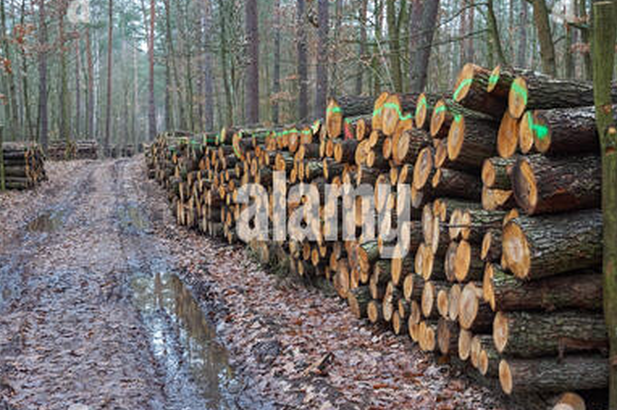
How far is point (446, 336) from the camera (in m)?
5.242
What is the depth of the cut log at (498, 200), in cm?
478.1
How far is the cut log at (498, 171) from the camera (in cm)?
470.7
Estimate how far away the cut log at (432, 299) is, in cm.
552.0
